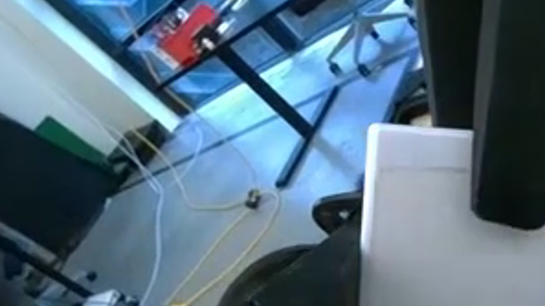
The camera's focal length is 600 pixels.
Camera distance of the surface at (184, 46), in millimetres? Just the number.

2768

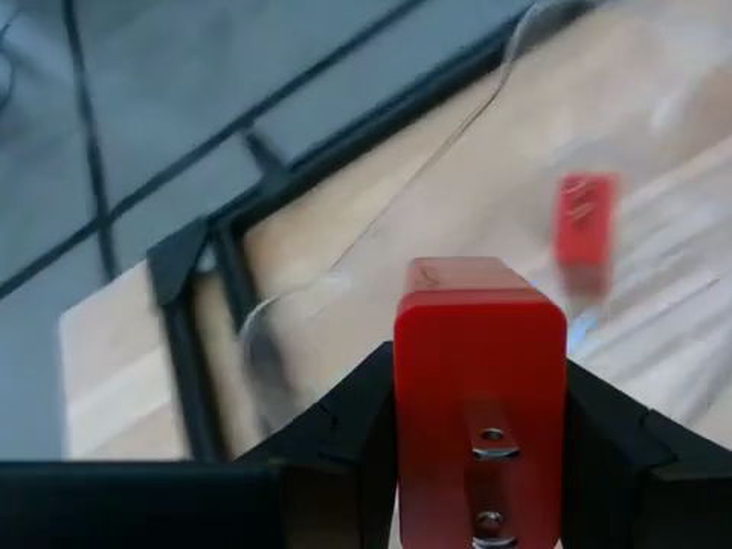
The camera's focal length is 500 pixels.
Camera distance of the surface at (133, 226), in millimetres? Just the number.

1678

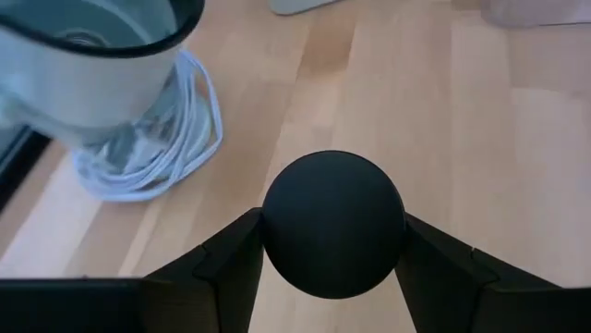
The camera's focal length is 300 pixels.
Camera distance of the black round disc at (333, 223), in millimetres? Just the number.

95

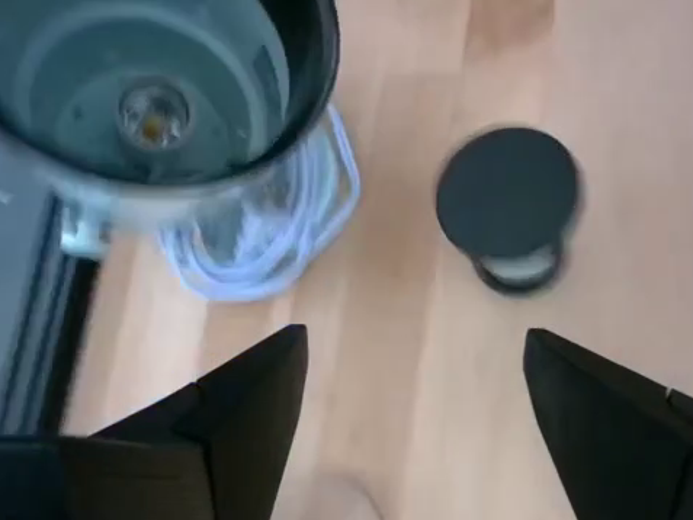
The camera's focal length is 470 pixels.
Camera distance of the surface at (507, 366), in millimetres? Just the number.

229

